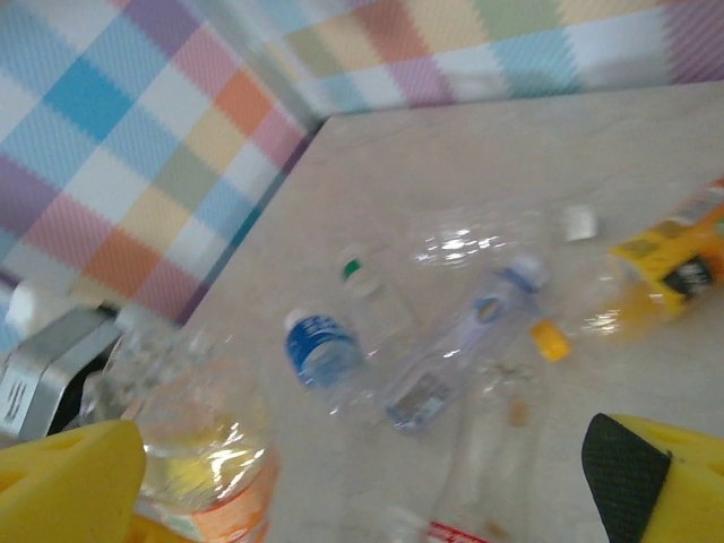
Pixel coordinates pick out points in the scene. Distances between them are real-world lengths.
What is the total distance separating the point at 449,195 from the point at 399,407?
276 millimetres

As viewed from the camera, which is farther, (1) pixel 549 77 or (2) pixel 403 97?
(2) pixel 403 97

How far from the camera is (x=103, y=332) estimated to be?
18.4 cm

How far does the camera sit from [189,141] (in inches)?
29.28

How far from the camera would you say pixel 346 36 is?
634 millimetres

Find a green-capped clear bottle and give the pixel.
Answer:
[364,284]

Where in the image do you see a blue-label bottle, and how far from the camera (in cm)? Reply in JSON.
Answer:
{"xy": [322, 350], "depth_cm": 43.0}

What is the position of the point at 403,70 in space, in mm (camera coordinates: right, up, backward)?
(66, 289, -631)

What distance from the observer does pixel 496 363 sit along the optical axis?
0.382 meters

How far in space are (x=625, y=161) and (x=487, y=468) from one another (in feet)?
1.007

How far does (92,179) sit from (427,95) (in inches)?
20.19

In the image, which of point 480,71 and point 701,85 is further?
point 480,71

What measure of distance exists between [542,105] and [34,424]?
0.551 m

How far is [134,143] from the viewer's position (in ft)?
2.255

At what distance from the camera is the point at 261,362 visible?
565 millimetres

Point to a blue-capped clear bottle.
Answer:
[455,337]

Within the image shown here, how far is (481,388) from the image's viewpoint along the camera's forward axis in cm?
37.8

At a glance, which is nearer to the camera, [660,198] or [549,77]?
[660,198]

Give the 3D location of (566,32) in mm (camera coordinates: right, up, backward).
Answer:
(215, 248, -453)

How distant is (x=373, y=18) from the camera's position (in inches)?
22.69
